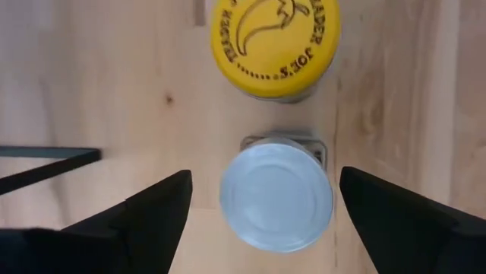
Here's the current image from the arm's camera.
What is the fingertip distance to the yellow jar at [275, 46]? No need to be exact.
6 centimetres.

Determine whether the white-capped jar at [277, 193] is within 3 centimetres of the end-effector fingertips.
Yes.

